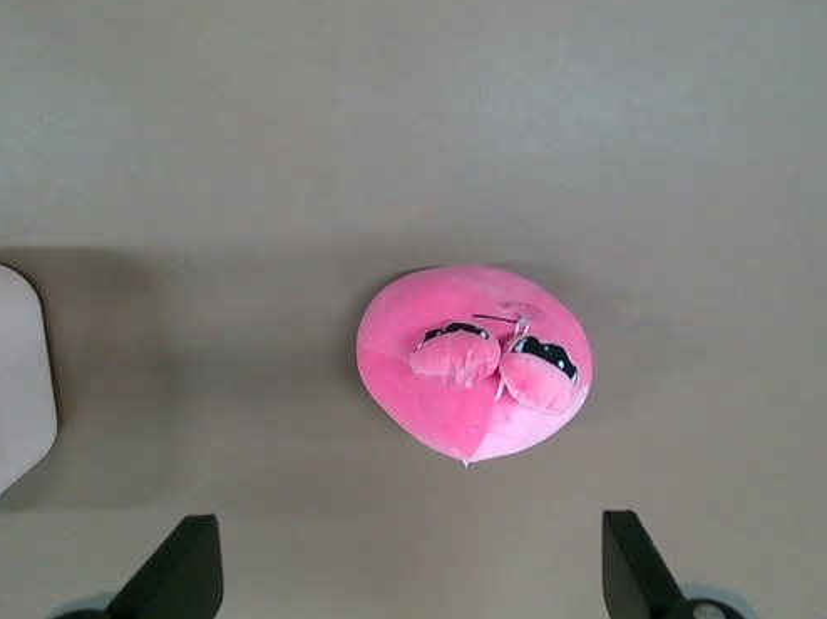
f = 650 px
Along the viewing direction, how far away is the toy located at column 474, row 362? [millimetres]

402 millimeters

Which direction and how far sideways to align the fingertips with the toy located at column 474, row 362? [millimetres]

Right: 24 millimeters

